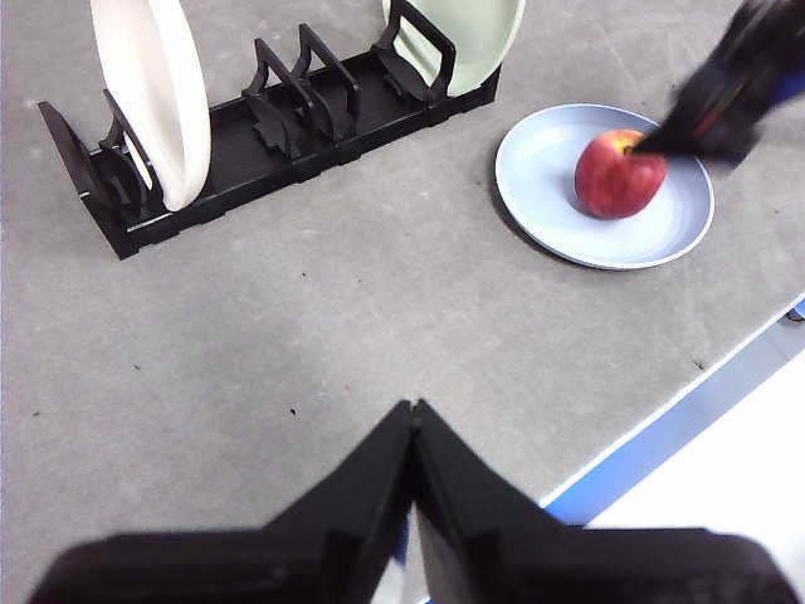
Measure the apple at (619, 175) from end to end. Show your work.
Physical size ≈ 7.0 cm
Opposite edges: (589, 145), (647, 203)
Apparent size = √((647 − 589)² + (203 − 145)²) = 82 px
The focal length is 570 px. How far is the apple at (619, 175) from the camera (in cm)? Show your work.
Depth = focal length × physical size / apparent size = 570 × 7.0 / 82 = 48.7 cm
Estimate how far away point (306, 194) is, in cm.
53.0
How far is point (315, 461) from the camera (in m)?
0.40
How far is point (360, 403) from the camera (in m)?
0.43
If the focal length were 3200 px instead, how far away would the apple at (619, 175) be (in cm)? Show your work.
Depth = focal length × physical size / apparent size = 3200 × 7.0 / 82 = 273.2 cm
